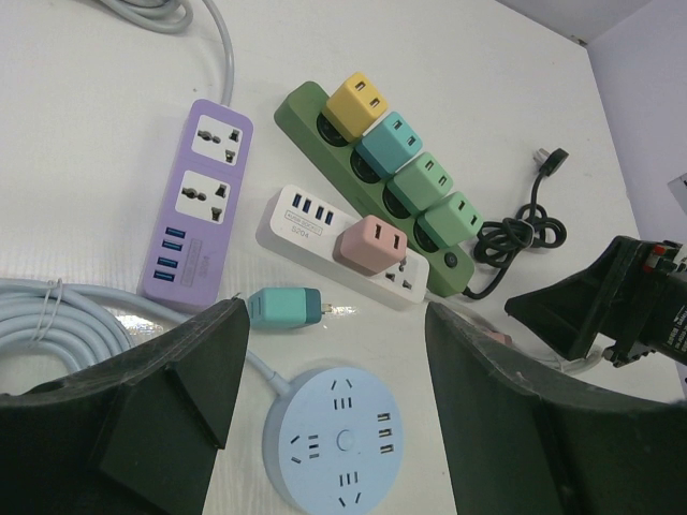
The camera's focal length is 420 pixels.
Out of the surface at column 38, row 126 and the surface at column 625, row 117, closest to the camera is the surface at column 38, row 126.
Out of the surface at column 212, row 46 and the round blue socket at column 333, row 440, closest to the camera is the round blue socket at column 333, row 440.
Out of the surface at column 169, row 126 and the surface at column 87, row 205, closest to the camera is the surface at column 87, row 205.
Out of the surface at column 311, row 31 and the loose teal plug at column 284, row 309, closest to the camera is the loose teal plug at column 284, row 309.
